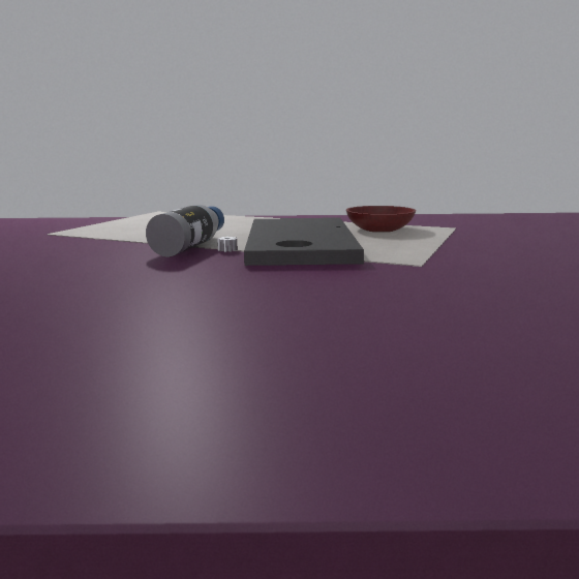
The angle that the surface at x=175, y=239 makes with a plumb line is 0 deg.
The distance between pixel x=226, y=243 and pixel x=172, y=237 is 0.058 meters.
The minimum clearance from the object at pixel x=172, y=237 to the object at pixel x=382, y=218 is 0.151 meters.
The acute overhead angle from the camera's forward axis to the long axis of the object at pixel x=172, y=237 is 17 deg.
